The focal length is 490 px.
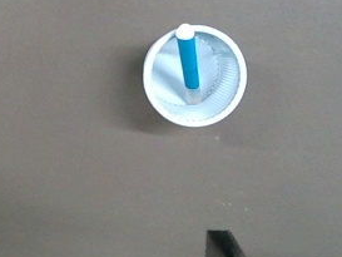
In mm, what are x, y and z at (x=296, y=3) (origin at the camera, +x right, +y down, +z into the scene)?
(130, -133, 529)

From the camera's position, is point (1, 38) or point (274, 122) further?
point (274, 122)

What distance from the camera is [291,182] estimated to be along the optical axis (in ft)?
1.851

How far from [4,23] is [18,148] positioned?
138 mm

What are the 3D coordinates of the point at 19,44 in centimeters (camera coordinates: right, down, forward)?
(-16.3, -9.0, 50.0)

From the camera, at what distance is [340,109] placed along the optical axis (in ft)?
1.822

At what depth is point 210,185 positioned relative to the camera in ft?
1.818

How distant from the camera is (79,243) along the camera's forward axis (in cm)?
54.9

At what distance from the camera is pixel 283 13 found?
529 mm

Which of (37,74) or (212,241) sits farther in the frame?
(37,74)

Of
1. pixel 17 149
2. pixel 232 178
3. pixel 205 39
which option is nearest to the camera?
pixel 205 39

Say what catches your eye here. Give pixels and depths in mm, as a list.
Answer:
- blue marker (188, 59): 434 mm

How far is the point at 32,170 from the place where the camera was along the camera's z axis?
1.731 feet

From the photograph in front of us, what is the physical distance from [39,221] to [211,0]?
0.306 meters

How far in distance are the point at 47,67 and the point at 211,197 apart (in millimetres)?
229

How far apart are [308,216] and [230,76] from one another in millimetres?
199

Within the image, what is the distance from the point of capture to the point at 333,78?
0.548 m

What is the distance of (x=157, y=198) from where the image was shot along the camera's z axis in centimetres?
55.0
